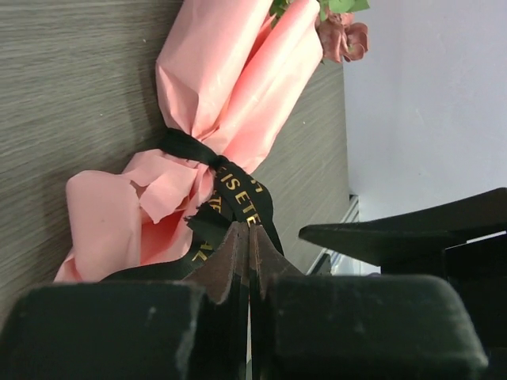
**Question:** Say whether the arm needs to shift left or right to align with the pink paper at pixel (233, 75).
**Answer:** left

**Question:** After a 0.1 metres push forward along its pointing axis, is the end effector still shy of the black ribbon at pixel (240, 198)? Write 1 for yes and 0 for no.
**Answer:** 0

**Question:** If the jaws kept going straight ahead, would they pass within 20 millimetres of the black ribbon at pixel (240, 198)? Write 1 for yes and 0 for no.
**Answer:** 0

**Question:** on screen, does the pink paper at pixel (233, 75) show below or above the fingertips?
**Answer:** The pink paper at pixel (233, 75) appears above the fingertips in the photo.

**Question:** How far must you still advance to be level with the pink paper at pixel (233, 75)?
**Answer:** 0.116 metres from the fingertips.

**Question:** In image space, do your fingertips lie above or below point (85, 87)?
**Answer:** In the picture, the fingertips are below point (85, 87).

